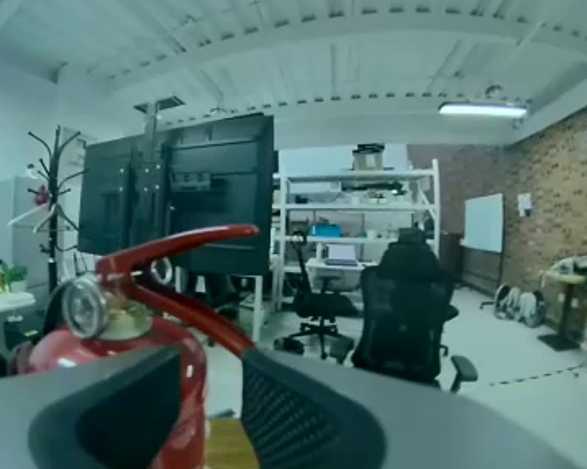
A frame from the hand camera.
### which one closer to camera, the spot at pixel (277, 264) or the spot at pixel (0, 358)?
The spot at pixel (0, 358).

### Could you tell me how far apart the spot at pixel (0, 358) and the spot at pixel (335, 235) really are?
3.23m.

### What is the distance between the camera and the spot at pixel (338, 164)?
3.92m.

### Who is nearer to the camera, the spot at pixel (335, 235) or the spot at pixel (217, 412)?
The spot at pixel (217, 412).

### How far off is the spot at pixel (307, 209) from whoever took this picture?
3.43m.

